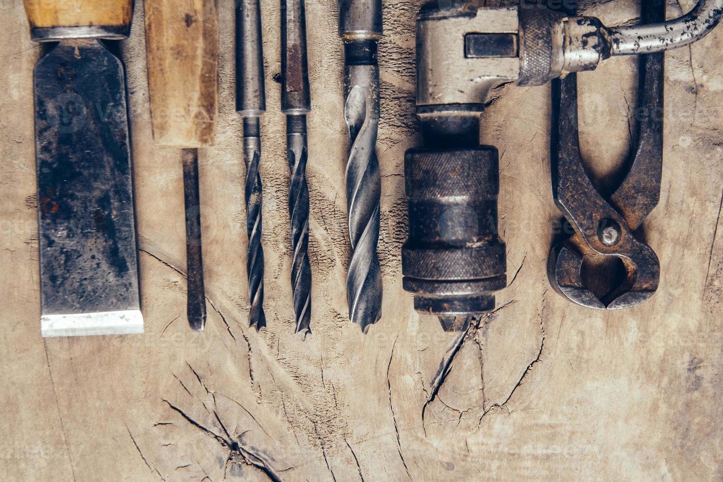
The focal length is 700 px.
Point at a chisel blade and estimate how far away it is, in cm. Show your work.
Position in the image: (84, 194)
Edge pixels: (77, 40), (92, 332)
Apparent span = sqrt((92 - 77)^2 + (332 - 40)^2) = 292 px
Real span ≈ 12.7 cm
Depth = focal length * real span / apparent span = 700 * 12.7 / 292 = 30.4 cm
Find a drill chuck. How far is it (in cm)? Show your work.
Position in the image: (452, 231)
Edge pixels: (451, 147), (457, 326)
Apparent span = sqrt((457 - 451)^2 + (326 - 147)^2) = 179 px
Real span ≈ 7.2 cm
Depth = focal length * real span / apparent span = 700 * 7.2 / 179 = 28.2 cm
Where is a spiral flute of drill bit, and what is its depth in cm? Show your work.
Position in the image: (364, 195)
Edge pixels: (361, 66), (364, 330)
Apparent span = sqrt((364 - 361)^2 + (330 - 66)^2) = 264 px
Real span ≈ 11.3 cm
Depth = focal length * real span / apparent span = 700 * 11.3 / 264 = 30.0 cm
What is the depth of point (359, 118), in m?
0.294
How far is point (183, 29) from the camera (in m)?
0.277
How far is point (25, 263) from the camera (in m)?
0.315
